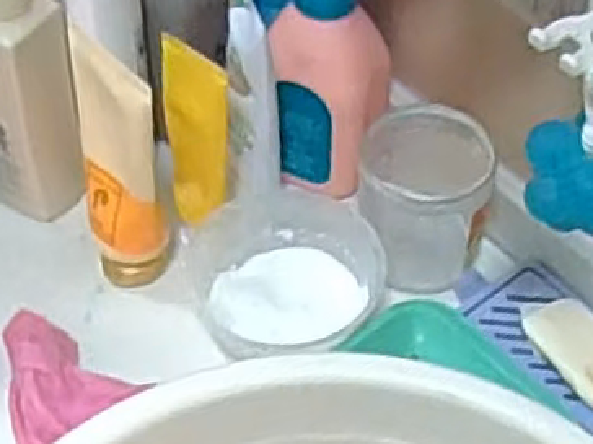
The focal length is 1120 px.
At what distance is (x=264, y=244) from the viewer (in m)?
0.71

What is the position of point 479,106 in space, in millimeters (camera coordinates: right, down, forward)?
(117, -74, 710)

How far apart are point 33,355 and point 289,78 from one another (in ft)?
0.72

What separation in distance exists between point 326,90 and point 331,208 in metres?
0.07

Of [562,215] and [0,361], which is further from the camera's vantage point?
[0,361]

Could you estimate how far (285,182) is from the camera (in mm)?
751

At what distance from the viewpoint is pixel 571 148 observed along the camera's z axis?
0.48 meters

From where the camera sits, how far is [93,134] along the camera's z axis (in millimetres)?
644

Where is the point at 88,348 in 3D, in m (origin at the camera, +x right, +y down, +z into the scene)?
(-0.124, 0.076, 0.681)

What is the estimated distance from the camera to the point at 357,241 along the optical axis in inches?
26.35

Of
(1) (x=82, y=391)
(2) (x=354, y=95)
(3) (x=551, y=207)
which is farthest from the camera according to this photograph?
(2) (x=354, y=95)

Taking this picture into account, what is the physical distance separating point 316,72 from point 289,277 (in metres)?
0.13

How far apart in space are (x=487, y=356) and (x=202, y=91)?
222 millimetres

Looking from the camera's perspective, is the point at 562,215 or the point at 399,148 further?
the point at 399,148

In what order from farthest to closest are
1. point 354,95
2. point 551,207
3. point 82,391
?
point 354,95, point 82,391, point 551,207

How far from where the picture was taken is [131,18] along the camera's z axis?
677 millimetres

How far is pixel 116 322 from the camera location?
0.69m

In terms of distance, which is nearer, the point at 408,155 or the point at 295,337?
the point at 295,337

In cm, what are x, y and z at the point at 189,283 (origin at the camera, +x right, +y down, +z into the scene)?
(-6.7, 3.9, 70.9)

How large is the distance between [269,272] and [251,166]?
2.65 inches

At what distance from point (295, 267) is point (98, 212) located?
0.12 metres

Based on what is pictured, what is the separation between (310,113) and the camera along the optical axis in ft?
2.29

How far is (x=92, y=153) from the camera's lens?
25.79 inches
